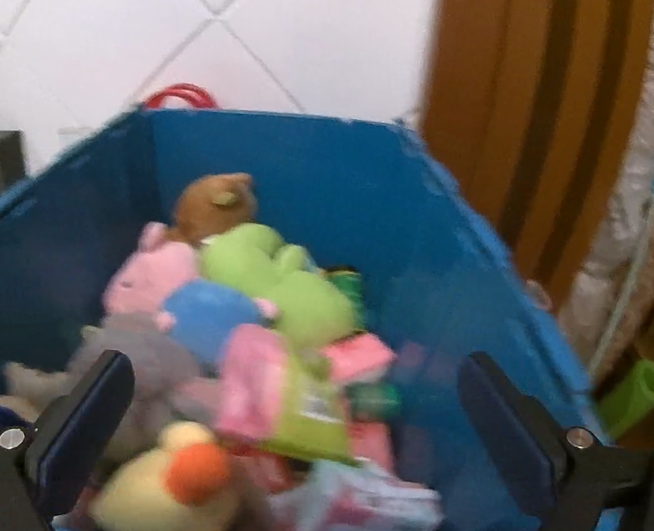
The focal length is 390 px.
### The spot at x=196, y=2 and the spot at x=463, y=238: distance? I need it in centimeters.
71.3 cm.

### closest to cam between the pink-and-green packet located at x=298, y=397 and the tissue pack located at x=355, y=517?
The tissue pack.

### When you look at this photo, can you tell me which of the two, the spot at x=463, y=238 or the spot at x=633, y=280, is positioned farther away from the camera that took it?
The spot at x=633, y=280.

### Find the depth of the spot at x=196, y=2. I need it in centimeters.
63.2 cm.

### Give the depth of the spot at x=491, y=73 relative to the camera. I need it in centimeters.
61.5 cm.

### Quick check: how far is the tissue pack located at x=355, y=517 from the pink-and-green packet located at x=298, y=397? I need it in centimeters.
9.9 cm.

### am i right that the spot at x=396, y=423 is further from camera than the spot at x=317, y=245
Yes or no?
No.

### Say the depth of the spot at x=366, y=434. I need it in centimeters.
36.2 cm.

